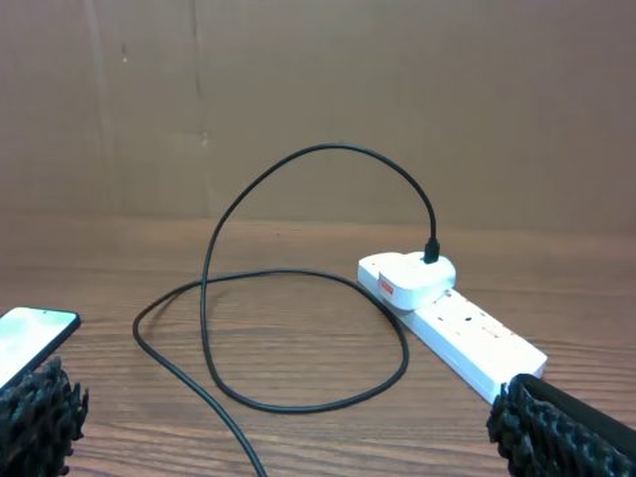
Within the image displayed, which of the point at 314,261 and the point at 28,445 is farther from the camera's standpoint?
the point at 314,261

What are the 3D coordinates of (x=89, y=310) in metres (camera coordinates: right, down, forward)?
(-0.231, 0.073, 0.423)

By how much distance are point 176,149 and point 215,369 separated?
1.194ft

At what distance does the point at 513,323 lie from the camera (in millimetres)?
423

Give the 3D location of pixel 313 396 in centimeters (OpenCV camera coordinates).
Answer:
(-0.4, 12.2, 33.2)

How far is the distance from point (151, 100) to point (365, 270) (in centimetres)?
37.6

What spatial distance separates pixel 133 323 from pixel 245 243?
0.196m

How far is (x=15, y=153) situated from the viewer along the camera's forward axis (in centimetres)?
61.2

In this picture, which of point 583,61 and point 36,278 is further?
point 583,61

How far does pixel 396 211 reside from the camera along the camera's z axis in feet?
2.076

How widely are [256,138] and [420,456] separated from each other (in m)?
0.445

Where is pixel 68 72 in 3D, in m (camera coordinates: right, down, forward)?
(-0.340, -0.226, 0.565)

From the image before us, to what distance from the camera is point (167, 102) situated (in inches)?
22.74

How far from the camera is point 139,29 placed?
54.1cm

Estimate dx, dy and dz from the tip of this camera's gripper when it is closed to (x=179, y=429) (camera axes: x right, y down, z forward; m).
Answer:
(-0.094, 0.101, 0.205)

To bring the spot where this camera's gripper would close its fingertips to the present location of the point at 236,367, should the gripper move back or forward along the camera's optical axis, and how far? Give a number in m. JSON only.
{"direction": "forward", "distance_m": 0.263}

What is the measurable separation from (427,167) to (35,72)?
555 millimetres

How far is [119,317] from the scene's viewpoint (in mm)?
415

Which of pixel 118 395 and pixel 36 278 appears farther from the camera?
pixel 36 278

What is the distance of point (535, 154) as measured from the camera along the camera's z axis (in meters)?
0.590

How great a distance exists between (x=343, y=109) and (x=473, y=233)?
249mm

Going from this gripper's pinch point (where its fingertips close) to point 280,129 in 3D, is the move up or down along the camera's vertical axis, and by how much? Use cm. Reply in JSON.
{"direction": "up", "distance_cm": 18.4}

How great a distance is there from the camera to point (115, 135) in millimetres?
598

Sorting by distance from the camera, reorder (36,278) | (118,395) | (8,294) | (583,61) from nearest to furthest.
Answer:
(118,395)
(8,294)
(36,278)
(583,61)

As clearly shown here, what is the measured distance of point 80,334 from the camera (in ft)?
1.280

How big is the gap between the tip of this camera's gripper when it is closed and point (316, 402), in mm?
250

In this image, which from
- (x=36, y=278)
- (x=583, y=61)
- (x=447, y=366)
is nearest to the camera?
(x=447, y=366)
